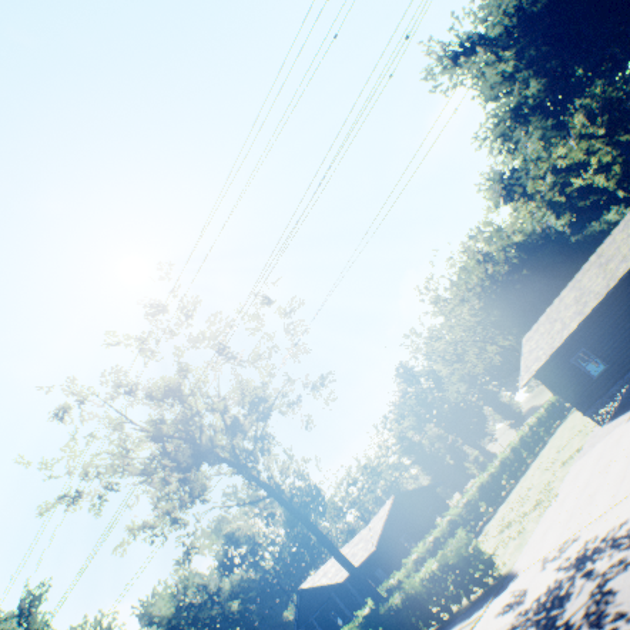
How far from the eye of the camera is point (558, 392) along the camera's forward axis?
26117mm

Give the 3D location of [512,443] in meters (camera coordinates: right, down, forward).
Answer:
(19.23, 12.76, 43.24)

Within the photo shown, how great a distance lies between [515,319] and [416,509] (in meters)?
22.6

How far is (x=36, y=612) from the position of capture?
139 ft

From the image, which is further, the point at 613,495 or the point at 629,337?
the point at 629,337

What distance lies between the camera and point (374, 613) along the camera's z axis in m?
20.3

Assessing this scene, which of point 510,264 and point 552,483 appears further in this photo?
point 510,264

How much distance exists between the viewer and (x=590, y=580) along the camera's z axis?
9762 mm

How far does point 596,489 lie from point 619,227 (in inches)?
694

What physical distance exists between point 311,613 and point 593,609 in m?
36.0

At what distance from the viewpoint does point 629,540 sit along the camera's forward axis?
977 centimetres

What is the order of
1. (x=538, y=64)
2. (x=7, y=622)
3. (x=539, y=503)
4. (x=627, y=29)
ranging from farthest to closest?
(x=538, y=64)
(x=627, y=29)
(x=7, y=622)
(x=539, y=503)

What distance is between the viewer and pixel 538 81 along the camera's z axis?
132 feet

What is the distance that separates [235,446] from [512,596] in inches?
742

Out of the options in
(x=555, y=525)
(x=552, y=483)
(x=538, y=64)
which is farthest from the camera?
(x=538, y=64)

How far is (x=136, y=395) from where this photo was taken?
25.3m

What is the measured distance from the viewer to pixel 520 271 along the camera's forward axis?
51.1m

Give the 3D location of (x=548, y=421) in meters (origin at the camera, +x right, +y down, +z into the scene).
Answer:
(26.18, 12.17, 50.06)

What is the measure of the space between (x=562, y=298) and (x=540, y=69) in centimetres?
2231

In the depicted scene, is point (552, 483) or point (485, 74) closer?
point (552, 483)

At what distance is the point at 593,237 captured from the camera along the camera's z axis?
51.8 m

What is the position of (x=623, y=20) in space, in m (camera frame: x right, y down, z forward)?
(22.76, -21.40, 35.37)

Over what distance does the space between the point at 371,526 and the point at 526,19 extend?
152 ft
